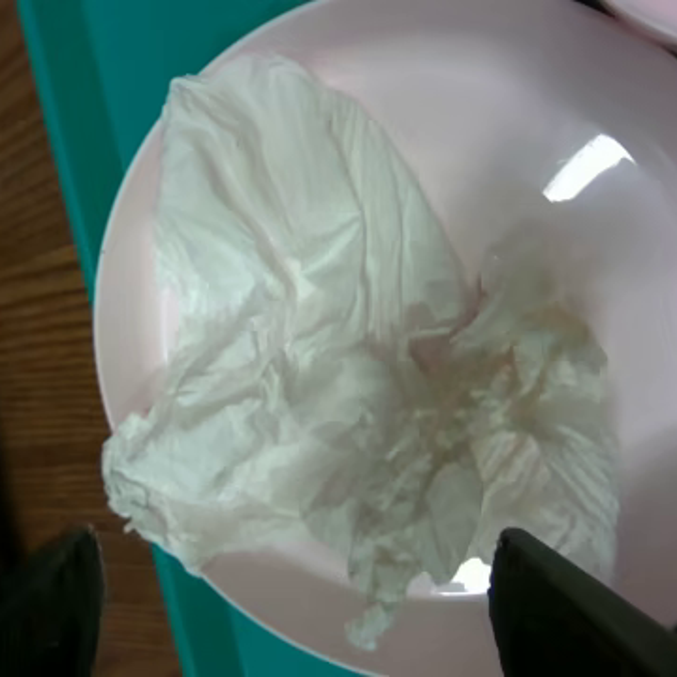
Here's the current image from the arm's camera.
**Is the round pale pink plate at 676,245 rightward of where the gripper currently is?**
yes

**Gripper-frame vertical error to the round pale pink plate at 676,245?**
Shift 1.2 in up.

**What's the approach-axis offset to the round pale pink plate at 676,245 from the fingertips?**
Around 2.6 in forward.

